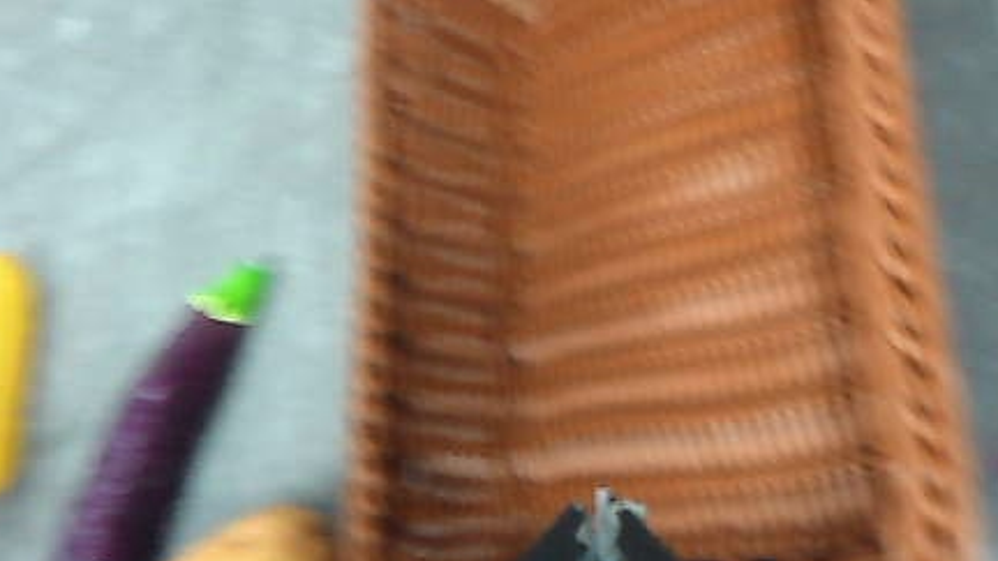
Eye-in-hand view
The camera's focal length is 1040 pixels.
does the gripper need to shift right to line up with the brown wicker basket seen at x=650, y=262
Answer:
Yes.
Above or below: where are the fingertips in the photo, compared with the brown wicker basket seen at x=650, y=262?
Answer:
Below.
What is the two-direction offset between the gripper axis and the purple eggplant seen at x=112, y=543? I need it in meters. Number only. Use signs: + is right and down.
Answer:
[-0.203, 0.166]
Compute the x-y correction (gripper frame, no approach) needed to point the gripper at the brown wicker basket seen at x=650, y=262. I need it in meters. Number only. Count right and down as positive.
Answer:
[0.014, 0.033]
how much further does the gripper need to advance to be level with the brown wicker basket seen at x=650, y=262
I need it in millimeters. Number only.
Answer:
216
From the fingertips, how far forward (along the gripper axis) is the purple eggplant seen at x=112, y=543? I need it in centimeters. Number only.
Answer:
25.3
